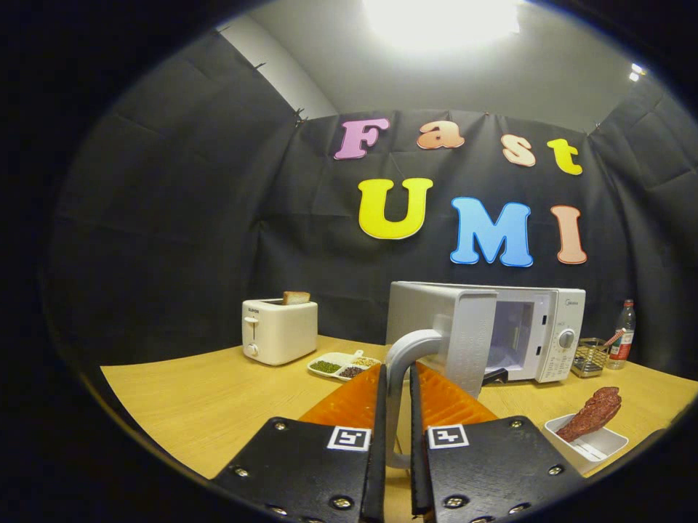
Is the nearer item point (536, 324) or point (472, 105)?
point (536, 324)

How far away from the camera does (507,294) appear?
0.347 m

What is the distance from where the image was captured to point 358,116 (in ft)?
3.708

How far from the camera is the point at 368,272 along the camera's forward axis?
0.894m

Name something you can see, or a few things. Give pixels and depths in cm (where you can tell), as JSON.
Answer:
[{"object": "microwave", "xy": [541, 330], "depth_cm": 31.9}, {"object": "white tray", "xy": [595, 447]}, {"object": "table", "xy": [217, 407]}]

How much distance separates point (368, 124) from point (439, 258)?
3.010 feet

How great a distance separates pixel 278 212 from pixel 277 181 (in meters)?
0.202

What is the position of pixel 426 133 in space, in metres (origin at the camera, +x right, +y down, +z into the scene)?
(0.344, -0.742, 0.978)

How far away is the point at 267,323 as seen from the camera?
479mm

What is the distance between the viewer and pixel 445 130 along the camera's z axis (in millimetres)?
951

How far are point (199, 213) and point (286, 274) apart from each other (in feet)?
1.524

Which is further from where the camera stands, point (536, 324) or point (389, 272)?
point (389, 272)

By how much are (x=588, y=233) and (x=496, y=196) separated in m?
0.465

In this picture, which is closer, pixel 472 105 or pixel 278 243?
pixel 278 243

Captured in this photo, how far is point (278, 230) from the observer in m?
1.030

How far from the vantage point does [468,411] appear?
69mm

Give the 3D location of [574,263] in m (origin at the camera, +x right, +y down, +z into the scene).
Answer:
(0.862, -0.004, 0.613)

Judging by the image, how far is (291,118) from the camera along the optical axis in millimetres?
1180
